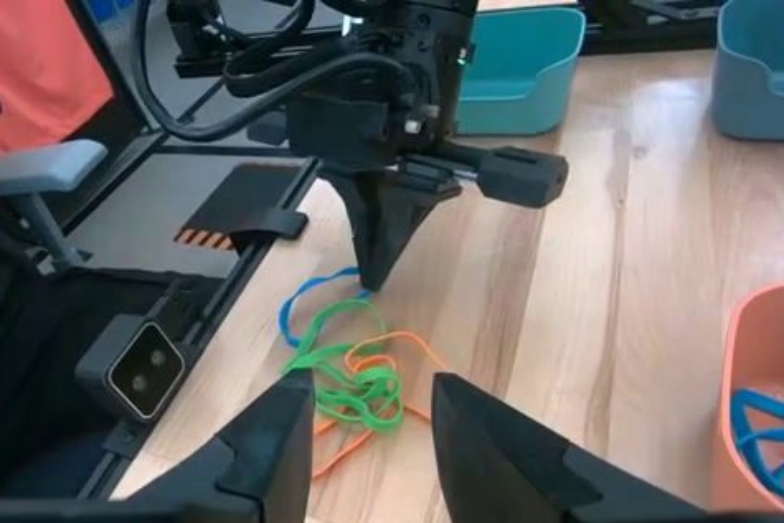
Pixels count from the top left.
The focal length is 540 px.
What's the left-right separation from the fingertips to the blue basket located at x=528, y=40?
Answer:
Right 158 mm
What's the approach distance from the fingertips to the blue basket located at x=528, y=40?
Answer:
Approx. 397 mm
